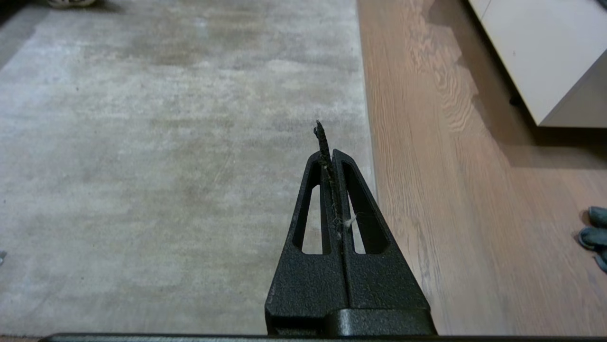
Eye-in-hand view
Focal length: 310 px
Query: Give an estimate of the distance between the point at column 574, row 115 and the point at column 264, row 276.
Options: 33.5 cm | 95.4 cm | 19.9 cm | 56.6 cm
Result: 95.4 cm
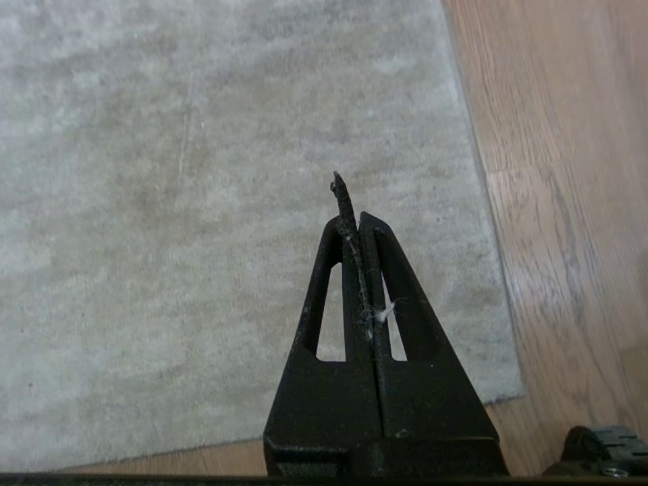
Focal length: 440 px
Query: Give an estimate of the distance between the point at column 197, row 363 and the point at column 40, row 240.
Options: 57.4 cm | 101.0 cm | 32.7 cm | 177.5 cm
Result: 32.7 cm
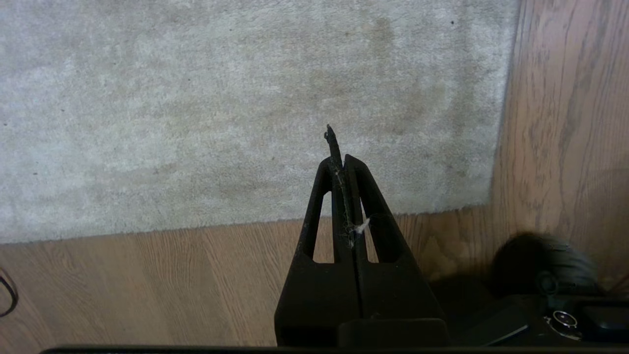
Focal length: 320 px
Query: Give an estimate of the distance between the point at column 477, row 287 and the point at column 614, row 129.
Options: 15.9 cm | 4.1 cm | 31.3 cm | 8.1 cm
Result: 31.3 cm
